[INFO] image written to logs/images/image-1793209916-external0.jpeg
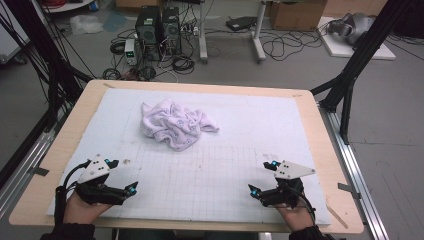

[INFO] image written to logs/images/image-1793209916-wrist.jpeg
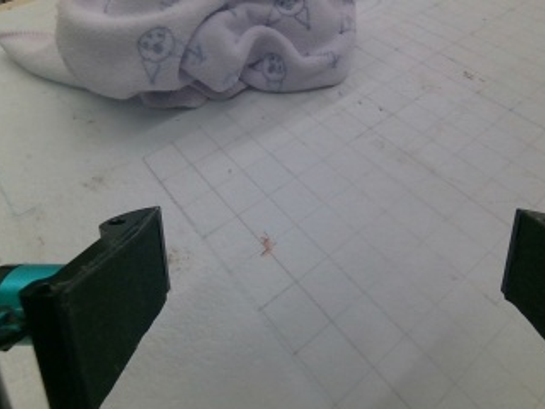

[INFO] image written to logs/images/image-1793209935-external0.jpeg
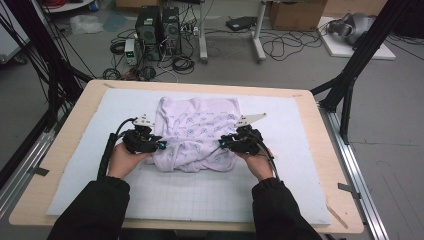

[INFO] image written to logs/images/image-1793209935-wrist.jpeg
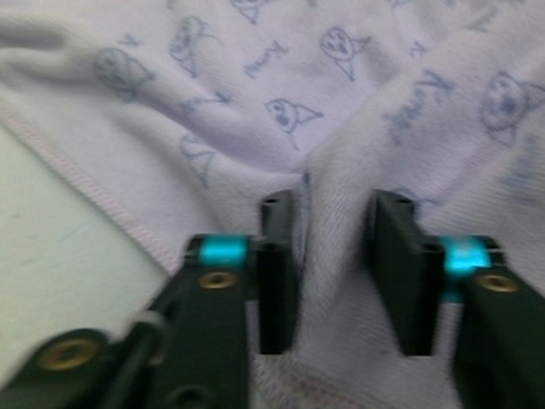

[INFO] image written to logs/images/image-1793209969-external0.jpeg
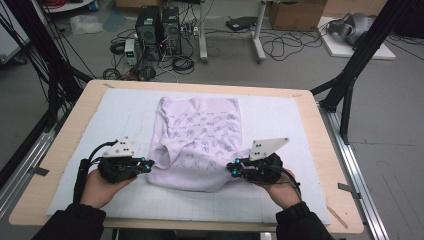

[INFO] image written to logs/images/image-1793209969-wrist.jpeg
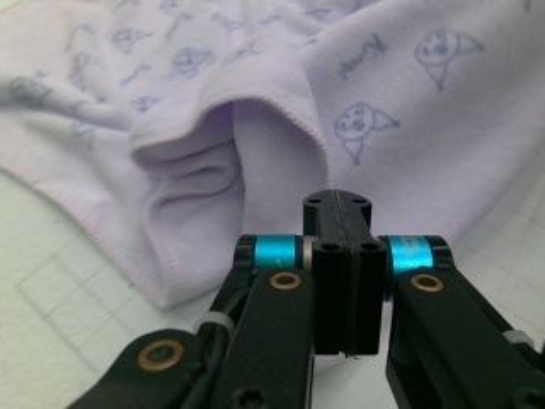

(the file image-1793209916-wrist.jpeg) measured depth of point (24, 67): 291 millimetres
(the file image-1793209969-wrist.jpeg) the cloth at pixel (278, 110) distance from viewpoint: 145 millimetres
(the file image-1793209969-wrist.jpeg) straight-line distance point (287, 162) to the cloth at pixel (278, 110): 26 millimetres
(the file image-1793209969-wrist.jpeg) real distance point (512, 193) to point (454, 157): 49 millimetres
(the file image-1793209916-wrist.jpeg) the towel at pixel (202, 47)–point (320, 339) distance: 170 millimetres
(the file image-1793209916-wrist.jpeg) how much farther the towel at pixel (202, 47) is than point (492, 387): 82 millimetres
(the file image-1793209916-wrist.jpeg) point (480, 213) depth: 179 millimetres
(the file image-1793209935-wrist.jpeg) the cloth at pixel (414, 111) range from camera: 129 millimetres
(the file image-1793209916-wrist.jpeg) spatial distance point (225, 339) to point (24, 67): 269 millimetres
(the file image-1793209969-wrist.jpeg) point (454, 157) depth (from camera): 193 millimetres
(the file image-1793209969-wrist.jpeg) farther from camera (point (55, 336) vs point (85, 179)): point (85, 179)
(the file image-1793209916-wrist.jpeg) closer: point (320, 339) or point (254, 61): point (320, 339)
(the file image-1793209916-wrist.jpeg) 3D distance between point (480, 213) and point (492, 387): 82 millimetres
